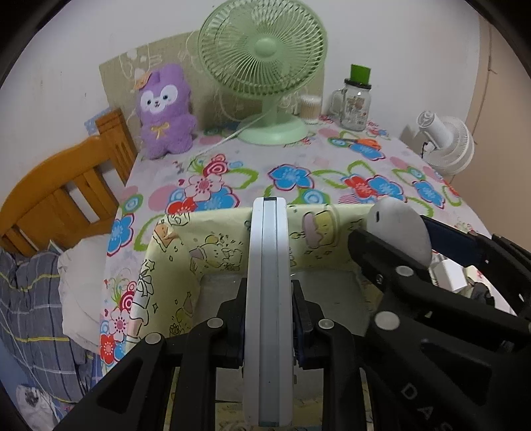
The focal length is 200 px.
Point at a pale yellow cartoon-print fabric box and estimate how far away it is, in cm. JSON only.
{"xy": [172, 262], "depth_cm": 15.0}
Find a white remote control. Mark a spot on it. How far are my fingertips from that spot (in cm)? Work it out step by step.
Where the fingertips would meet: at (267, 284), depth ≈ 13.1 cm
White remote control: at (268, 298), depth ≈ 8.4 cm
Forward = object depth - fingertip depth = 8.4 - 13.1 = -4.7 cm
Right of the fingertips ≈ 0.1 cm
Down from the fingertips ≈ -0.6 cm
Total distance = √(forward² + right² + down²) = √((-4.7)² + 0.1² + (-0.6)²) = 4.7 cm
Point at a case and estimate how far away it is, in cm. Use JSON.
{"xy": [400, 232], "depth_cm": 9.1}
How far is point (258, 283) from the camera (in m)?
0.088
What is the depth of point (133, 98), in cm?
34.2
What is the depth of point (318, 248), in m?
0.177
